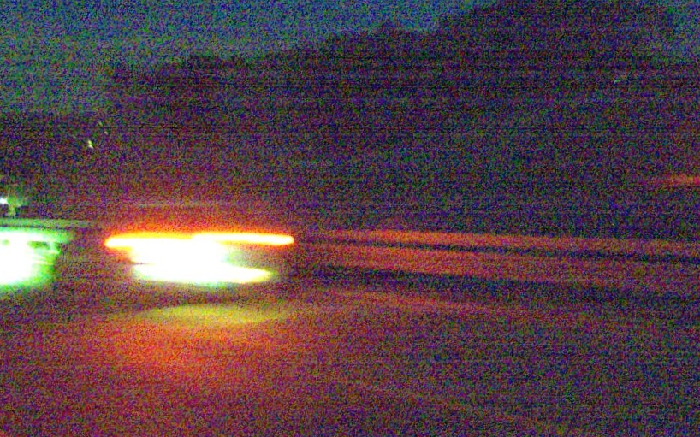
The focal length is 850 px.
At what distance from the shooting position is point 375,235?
12.5m

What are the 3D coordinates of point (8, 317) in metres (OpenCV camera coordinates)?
(-4.14, 1.18, 11.36)

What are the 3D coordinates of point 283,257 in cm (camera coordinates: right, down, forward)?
(-70, 42, 971)

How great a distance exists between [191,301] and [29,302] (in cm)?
407

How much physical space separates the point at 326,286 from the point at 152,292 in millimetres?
2124

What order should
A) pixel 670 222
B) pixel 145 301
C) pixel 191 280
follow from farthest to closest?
pixel 670 222 > pixel 145 301 > pixel 191 280

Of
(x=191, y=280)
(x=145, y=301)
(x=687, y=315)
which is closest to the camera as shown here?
(x=687, y=315)

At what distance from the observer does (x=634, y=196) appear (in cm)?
7477

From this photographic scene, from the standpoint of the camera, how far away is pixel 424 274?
11.5m

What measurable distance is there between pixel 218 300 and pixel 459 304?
3.03 m

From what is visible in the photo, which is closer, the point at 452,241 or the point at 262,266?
the point at 262,266

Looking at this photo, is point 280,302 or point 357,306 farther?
point 357,306

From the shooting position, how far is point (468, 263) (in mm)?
10890

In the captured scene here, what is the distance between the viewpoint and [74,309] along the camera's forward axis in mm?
12230

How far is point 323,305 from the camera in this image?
10.4m

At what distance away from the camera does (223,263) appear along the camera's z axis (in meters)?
9.54

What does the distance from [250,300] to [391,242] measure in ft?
10.9

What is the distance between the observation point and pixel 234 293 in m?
9.40

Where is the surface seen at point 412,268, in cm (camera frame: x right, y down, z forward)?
(87, 67, 1168)

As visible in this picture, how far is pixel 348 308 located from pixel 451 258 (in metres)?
1.47

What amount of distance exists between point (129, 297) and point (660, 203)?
67214 millimetres

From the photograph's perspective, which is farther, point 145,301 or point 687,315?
point 145,301

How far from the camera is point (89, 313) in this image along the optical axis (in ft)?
38.3
